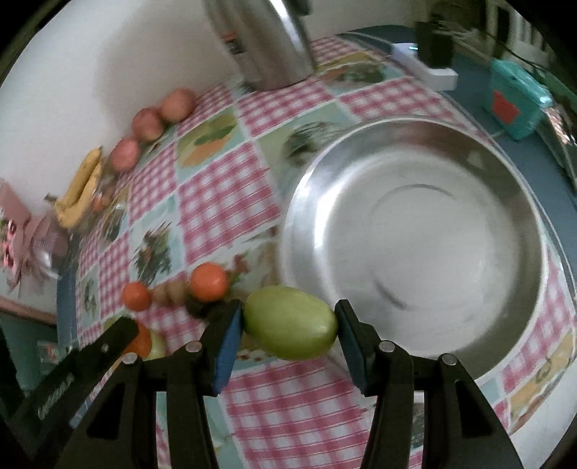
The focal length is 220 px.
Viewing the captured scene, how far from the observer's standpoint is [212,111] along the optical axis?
312 mm

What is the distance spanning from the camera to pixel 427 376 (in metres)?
0.060

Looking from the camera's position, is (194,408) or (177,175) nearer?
(194,408)

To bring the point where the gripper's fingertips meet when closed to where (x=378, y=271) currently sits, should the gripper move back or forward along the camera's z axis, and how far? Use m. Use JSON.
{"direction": "forward", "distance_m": 0.034}

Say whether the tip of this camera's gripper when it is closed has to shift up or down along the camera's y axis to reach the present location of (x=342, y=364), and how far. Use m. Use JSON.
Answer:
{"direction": "down", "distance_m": 0.037}

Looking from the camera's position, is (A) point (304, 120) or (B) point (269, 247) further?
(A) point (304, 120)

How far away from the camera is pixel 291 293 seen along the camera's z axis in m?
0.107

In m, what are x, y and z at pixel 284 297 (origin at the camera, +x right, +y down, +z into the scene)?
(-0.001, 0.024, 0.105)

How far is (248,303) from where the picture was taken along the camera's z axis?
4.32 inches

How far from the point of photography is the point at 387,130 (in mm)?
166

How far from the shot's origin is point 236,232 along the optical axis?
8.56 inches

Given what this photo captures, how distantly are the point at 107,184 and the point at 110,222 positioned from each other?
9.6 cm

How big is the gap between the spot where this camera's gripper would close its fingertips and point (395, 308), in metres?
0.085

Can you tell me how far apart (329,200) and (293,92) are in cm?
19.6

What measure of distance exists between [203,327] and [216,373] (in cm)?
15.0

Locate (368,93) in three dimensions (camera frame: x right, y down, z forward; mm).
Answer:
(103, -198, 217)

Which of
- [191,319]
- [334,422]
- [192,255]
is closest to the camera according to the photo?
[334,422]

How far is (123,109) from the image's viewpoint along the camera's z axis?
300mm

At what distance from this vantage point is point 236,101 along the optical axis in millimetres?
298

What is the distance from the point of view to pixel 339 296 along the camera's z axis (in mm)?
166

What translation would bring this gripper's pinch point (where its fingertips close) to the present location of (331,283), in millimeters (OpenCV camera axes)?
(34, -9, 41)

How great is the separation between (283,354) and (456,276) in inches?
5.76

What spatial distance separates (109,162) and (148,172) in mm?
136

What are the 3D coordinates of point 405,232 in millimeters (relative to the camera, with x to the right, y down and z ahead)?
(98, -13, 164)

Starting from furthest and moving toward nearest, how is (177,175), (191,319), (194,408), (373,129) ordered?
(177,175)
(191,319)
(373,129)
(194,408)

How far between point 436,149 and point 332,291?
0.547ft

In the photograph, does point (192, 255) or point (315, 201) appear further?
point (192, 255)
